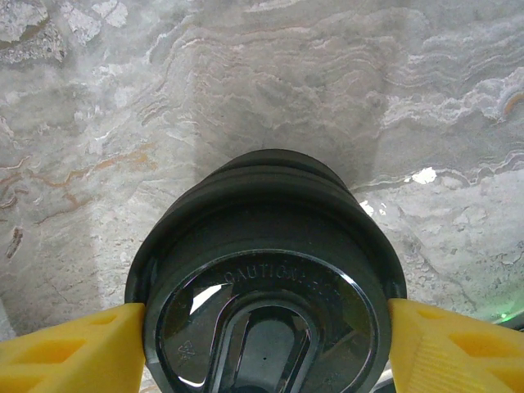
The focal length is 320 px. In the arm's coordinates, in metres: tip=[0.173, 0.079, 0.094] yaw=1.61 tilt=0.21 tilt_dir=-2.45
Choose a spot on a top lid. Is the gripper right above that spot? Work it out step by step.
Top lid: at (262, 311)
Going straight down, the gripper lands at: (266, 317)
Gap right in the picture ≈ -0.001 m
Gap up in the picture ≈ 0.009 m
Picture right, in the arm's axes = (cos(yaw), sin(yaw)) = (cos(1.61), sin(1.61)) = (-0.039, 0.999)
Picture up, in the arm's axes = (-sin(yaw), cos(yaw)) = (-0.999, -0.039)
Move = gap right × picture right + gap up × picture up = -0.001 × (-0.039, 0.999) + 0.009 × (-0.999, -0.039) = (-0.009, -0.001) m
Target = tip + move = (0.173, 0.079) + (-0.009, -0.001) = (0.164, 0.078) m
Distance to move = √((-0.009)² + (-0.001)²) = 0.009 m
Lined up (within 0.02 m)? 0.009 < 0.02, so yes
